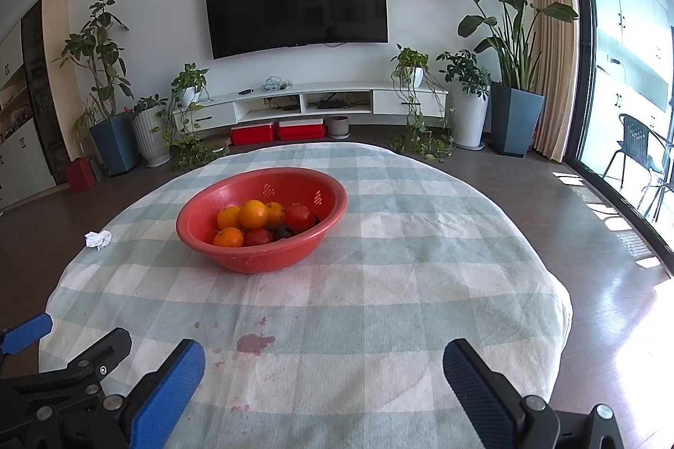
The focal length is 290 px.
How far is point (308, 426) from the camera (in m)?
0.184
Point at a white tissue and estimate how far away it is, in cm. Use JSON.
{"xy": [99, 240], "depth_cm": 36.7}
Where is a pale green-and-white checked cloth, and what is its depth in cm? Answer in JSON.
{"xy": [336, 430], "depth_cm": 17.9}
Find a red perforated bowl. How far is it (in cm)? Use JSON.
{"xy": [283, 185], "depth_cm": 39.4}
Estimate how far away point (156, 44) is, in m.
1.645
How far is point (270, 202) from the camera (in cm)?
37.1
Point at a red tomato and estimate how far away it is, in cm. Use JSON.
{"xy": [299, 219], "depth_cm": 31.7}
